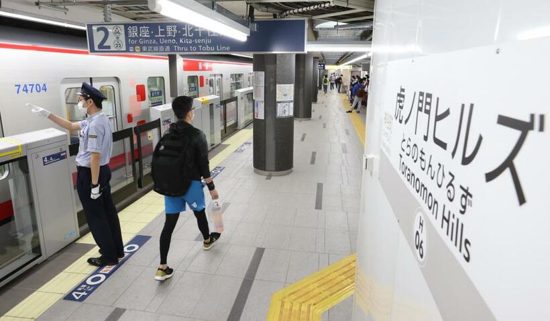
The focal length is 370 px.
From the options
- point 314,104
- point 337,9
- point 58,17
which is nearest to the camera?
point 58,17

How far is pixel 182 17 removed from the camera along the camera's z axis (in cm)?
306

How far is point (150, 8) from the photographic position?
8.05 ft

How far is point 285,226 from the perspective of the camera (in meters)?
4.61

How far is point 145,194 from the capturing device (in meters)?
5.82

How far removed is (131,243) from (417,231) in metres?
3.73

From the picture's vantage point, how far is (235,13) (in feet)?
23.2

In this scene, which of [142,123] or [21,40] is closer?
[21,40]

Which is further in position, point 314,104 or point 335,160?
point 314,104

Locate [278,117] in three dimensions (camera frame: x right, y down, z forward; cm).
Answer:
(5, -78, 658)

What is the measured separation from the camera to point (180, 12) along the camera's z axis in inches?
114

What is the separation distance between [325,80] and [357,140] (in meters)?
20.3

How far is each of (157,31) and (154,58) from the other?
2.18 meters

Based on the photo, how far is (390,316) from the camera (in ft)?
4.66

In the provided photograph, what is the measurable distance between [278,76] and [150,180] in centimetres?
299

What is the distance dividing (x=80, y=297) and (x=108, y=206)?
860mm

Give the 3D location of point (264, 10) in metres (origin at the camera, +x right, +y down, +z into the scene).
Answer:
(-0.17, -2.44, 5.95)

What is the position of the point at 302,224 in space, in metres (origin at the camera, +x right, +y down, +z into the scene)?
(0.36, 0.82, 4.68)

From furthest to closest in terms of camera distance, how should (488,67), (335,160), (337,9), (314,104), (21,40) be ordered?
(314,104) → (335,160) → (337,9) → (21,40) → (488,67)

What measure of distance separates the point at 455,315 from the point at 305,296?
8.35 feet

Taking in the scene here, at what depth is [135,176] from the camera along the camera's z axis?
19.1 feet

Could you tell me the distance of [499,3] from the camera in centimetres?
67

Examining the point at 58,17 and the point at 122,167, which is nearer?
the point at 58,17
